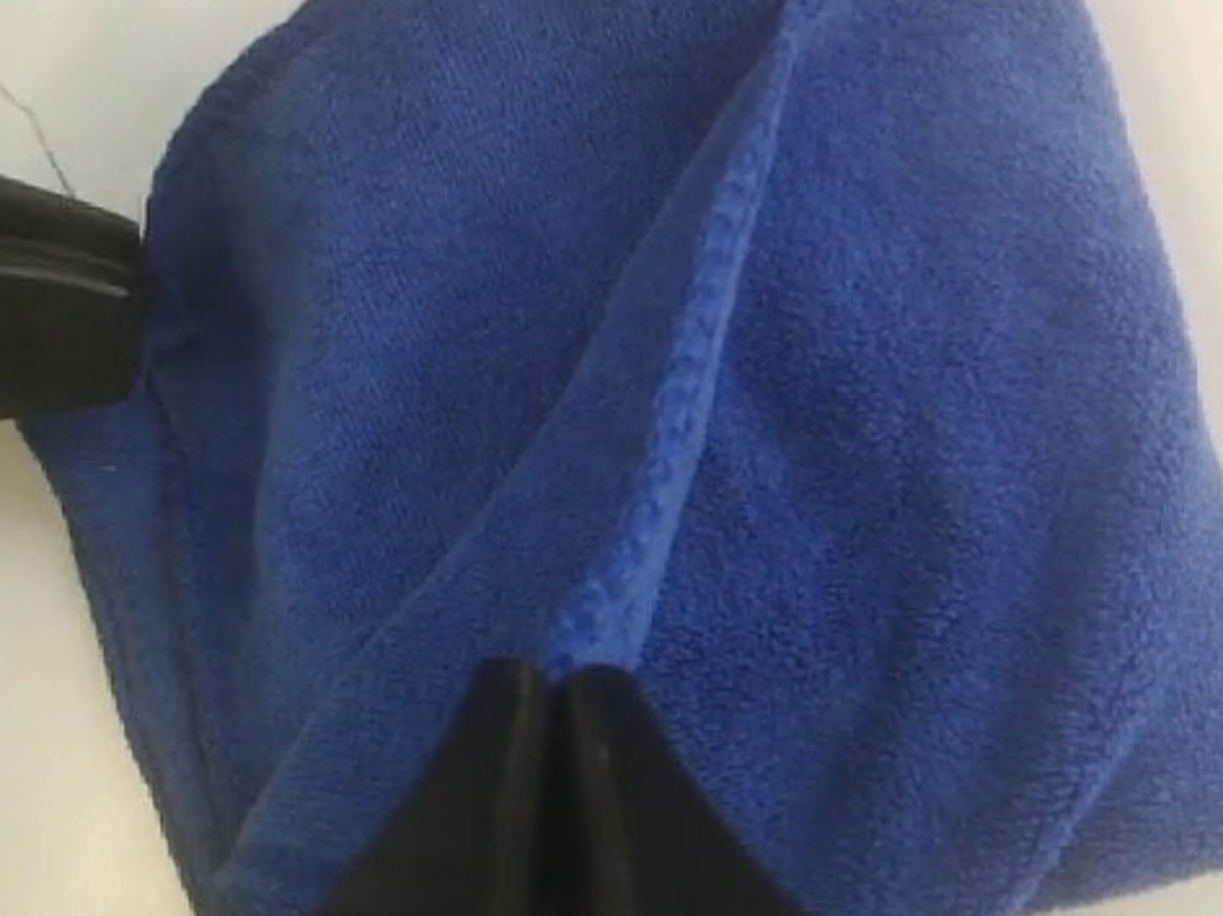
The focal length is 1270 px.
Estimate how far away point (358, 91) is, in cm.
19.1
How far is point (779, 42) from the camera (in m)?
0.178
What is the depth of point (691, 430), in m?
0.164
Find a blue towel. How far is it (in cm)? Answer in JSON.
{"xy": [665, 285], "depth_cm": 17.3}
